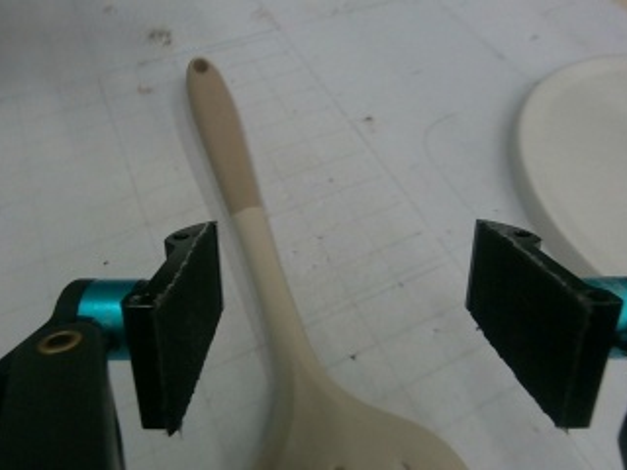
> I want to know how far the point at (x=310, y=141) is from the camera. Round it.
It's about 0.24 meters away.
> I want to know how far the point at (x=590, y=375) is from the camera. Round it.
It's about 0.07 meters away.
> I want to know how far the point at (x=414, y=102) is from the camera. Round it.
It's about 0.26 meters away.
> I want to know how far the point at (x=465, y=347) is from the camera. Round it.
It's about 0.18 meters away.
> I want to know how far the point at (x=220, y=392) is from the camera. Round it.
It's about 0.16 meters away.
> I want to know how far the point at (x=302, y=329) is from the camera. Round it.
It's about 0.18 meters away.
